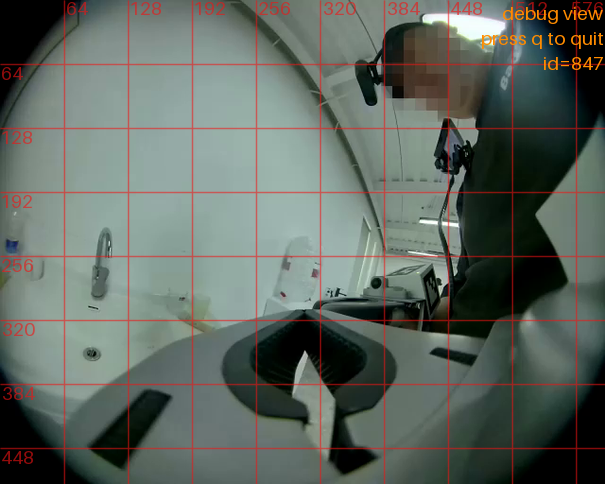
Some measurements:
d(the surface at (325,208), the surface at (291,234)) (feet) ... 1.8
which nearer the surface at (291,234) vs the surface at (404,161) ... surface at (291,234)
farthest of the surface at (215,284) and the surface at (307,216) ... surface at (307,216)
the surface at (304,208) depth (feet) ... 4.1
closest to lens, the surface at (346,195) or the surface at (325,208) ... surface at (325,208)
